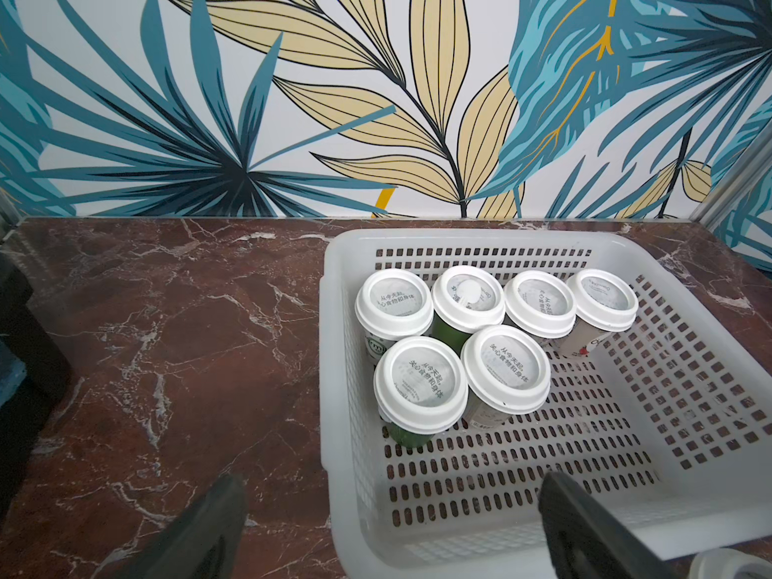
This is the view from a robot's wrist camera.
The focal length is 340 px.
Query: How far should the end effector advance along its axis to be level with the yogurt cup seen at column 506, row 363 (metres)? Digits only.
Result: 0.166
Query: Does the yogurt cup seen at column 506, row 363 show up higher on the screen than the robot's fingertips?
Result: yes
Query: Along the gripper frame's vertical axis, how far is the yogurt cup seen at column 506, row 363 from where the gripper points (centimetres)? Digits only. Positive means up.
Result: -8.7
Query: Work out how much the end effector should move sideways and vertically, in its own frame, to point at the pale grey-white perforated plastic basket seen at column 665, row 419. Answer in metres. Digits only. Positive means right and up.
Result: (0.265, -0.156)
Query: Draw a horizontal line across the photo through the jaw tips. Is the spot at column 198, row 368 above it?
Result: yes
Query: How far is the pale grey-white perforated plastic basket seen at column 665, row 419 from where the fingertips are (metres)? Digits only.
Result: 0.354
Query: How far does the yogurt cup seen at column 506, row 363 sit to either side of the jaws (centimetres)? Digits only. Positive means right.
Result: 9.8
